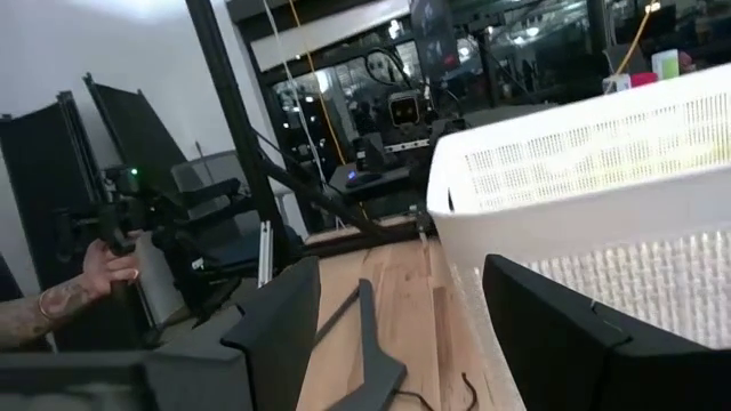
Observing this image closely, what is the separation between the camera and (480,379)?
1.163ft

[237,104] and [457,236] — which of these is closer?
[457,236]

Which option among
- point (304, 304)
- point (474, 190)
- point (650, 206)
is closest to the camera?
point (304, 304)

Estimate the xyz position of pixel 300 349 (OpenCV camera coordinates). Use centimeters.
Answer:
(-1.6, 3.3, 8.4)

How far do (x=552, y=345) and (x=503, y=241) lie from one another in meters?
0.111

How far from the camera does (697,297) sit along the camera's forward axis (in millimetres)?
173

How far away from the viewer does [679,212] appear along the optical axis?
6.26 inches

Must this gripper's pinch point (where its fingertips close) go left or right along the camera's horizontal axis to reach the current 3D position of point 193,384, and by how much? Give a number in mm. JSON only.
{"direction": "left", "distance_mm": 31}

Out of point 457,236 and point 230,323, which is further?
point 457,236

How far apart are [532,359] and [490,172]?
0.285m

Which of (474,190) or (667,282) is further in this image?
(474,190)

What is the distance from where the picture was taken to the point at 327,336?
49.5 centimetres

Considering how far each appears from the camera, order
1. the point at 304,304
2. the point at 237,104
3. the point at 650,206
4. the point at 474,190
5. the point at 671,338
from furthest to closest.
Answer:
the point at 237,104 → the point at 474,190 → the point at 650,206 → the point at 304,304 → the point at 671,338

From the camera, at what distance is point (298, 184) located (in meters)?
0.747

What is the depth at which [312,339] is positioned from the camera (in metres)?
0.095

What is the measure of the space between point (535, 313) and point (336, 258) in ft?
2.336

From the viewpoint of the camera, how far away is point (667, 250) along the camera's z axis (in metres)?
0.167

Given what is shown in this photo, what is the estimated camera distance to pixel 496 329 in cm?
9.6

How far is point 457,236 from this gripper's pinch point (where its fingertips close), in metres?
0.084

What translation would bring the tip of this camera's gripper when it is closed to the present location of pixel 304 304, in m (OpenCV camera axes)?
(-0.026, 0.004, -0.024)

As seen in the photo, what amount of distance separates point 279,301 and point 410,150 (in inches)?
21.65

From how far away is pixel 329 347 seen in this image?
471mm

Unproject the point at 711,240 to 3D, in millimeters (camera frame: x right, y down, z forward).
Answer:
(149, 16, 162)

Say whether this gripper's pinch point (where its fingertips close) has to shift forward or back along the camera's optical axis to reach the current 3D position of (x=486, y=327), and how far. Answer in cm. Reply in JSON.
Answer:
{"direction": "forward", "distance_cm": 10.0}

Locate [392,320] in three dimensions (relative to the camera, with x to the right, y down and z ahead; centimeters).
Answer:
(2.6, 15.6, 50.1)

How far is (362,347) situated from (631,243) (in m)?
0.354

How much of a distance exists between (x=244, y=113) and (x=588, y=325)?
0.770 m
